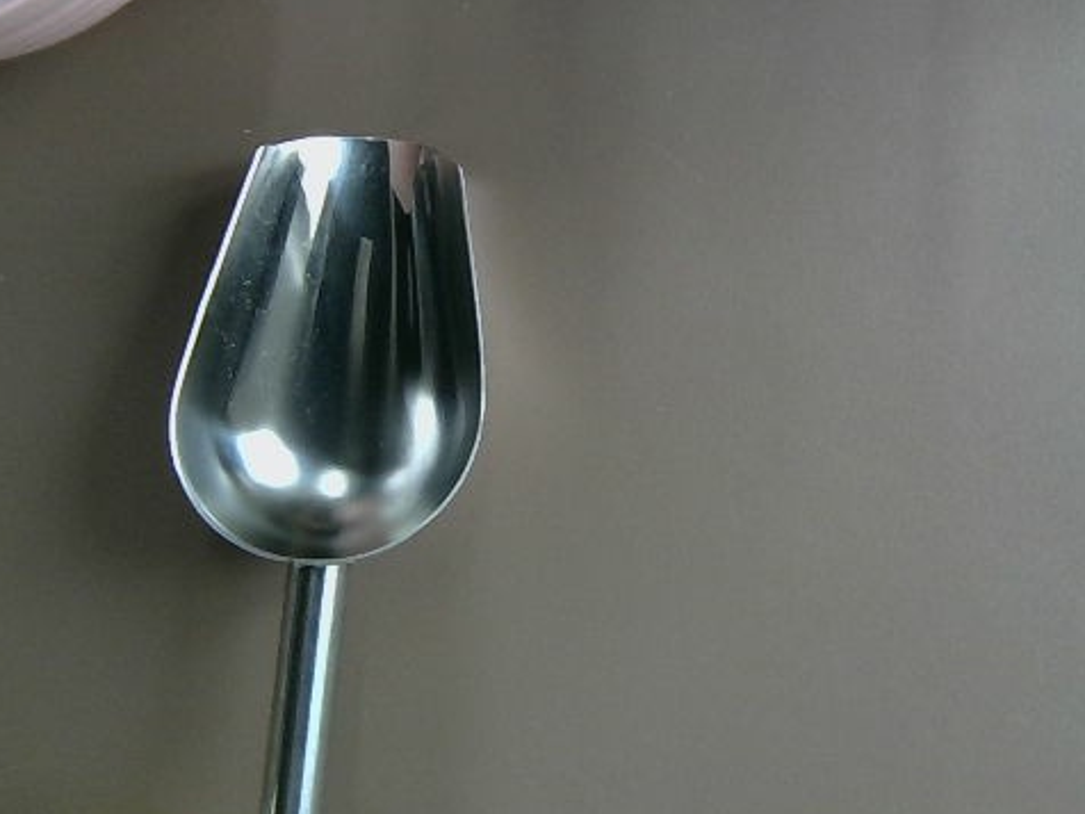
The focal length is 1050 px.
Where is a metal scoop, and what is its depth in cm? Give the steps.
Pixel: (329, 386)
Edge pixels: (173, 457), (409, 535)
Size in the image = sqrt((409 - 173)^2 + (535 - 457)^2) = 249 px
Real size ≈ 7.8 cm
Distance = focal length * real size / size in the image = 1050 * 7.8 / 249 = 32.9 cm
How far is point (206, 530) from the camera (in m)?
0.373
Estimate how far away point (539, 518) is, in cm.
37.9
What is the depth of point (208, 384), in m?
0.342
